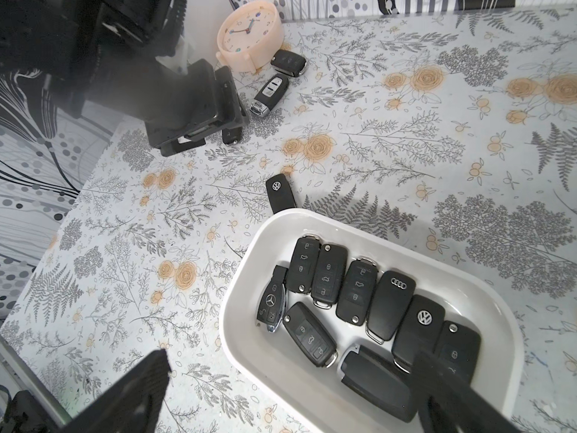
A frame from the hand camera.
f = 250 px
**Looking at the picture, is the car key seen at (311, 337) to the right or to the left of the fingertips?
A: right B: left**
A

**Is the shallow white rectangular storage box seen at (339, 415) within reach for the gripper fingertips if they can only go 10 inches in a straight line?
A: Yes B: No**
A

**Picture-wise, is the car key up or down from the shallow white rectangular storage box seen at (339, 415)?
A: up B: down**
A

**Would the gripper fingertips undershoot the car key given a forward move of 2 inches?
A: No B: Yes**
B

